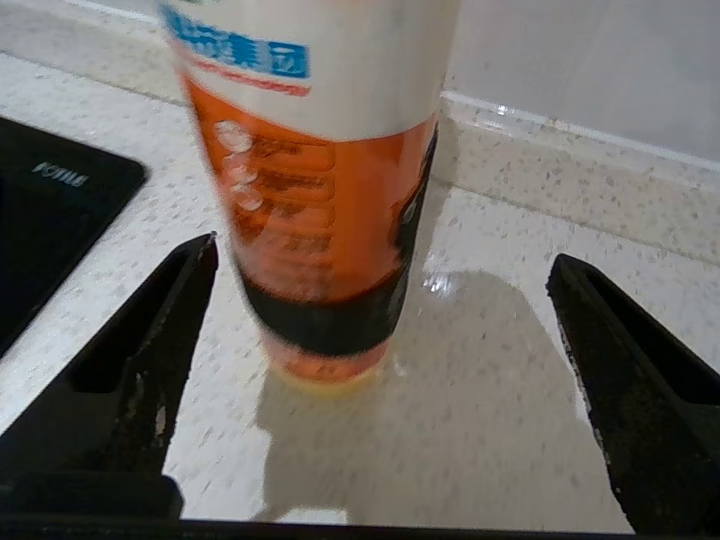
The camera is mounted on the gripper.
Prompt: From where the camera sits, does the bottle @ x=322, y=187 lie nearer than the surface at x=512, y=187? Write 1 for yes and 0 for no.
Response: 1

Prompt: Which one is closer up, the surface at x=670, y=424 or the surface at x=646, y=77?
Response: the surface at x=670, y=424

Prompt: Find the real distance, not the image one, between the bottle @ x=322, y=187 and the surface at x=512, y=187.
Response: about 15.8 cm

